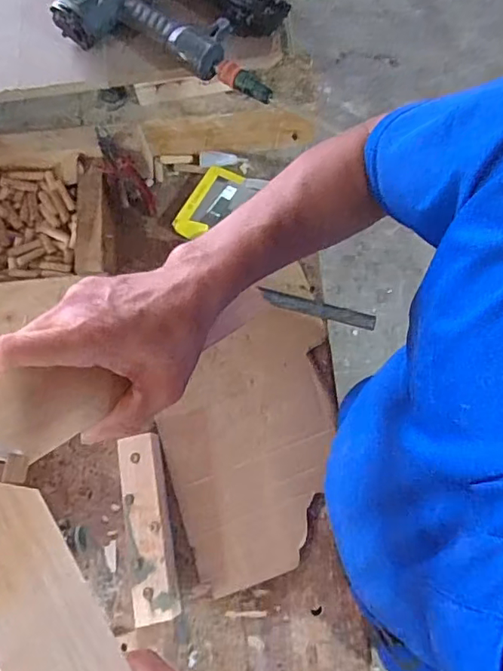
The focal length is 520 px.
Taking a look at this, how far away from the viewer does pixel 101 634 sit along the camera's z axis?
0.311 meters

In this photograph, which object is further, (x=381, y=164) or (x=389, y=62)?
(x=389, y=62)

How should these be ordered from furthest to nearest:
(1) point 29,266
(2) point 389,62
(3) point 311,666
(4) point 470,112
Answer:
(2) point 389,62, (1) point 29,266, (3) point 311,666, (4) point 470,112

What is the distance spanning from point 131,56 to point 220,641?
2.443 feet

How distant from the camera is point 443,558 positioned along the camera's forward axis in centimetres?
32.1

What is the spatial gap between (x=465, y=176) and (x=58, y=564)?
0.323 m

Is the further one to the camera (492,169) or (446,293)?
(446,293)

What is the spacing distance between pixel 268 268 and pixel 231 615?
467mm

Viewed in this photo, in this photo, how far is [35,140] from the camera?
751 mm

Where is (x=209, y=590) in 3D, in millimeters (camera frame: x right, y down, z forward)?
(-50, 305, 667)

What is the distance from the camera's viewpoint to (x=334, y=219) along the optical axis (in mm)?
429

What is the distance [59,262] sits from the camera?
0.772 meters

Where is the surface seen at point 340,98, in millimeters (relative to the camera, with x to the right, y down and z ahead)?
(314, -836, 1759)

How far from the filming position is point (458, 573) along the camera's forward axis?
0.303 metres

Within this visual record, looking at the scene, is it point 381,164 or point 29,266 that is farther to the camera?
point 29,266

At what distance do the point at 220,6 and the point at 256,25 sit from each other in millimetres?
54

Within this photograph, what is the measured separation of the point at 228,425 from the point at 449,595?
43.6 cm

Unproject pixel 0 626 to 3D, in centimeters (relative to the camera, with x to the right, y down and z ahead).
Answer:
(-12.3, 14.2, 27.7)

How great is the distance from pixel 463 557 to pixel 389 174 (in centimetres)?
25.6

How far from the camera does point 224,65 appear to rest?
0.619 meters

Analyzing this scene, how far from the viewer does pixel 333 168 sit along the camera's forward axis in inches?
16.44

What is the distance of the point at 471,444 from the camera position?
281 millimetres

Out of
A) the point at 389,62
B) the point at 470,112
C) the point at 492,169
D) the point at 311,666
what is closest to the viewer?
the point at 492,169
